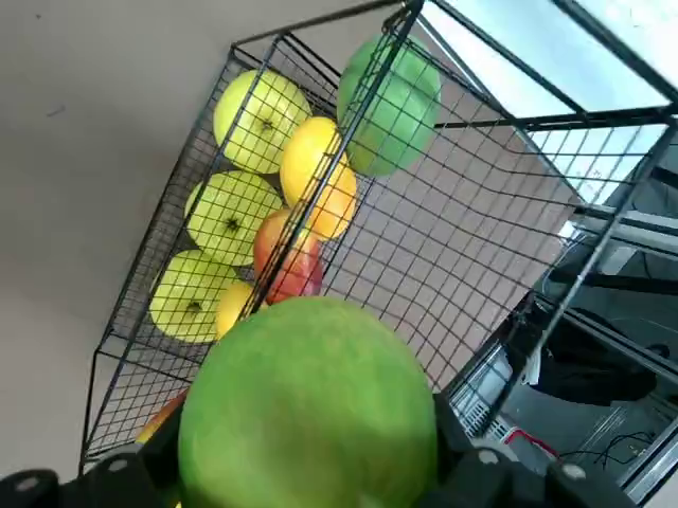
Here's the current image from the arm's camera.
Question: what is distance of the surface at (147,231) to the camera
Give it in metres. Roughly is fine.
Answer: Estimated at 0.52 metres.

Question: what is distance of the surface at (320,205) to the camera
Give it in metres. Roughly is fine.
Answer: Estimated at 0.34 metres.

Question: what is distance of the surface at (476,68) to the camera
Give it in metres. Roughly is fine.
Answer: Estimated at 0.55 metres.

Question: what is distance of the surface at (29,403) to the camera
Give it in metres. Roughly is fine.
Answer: Estimated at 0.55 metres.

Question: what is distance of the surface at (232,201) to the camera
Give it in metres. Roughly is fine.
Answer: Estimated at 0.44 metres.

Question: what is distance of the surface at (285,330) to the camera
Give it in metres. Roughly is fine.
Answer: Estimated at 0.12 metres.

